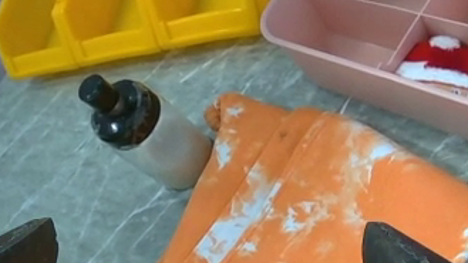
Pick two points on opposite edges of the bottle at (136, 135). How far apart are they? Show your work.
Physical size ~ 5.9 cm
Endpoints: (121, 156), (163, 100)
Size in pixels = sqrt((163 - 121)**2 + (156 - 100)**2) = 70 px
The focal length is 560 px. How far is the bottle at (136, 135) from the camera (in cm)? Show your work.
Distance = focal length * physical size / size in pixels = 560 * 5.9 / 70 = 47.2 cm
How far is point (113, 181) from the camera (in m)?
0.591
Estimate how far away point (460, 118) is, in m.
0.382
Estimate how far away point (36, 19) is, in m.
0.743
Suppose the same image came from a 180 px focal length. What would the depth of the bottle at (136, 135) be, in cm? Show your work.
Distance = focal length * physical size / size in pixels = 180 * 5.9 / 70 = 15.2 cm
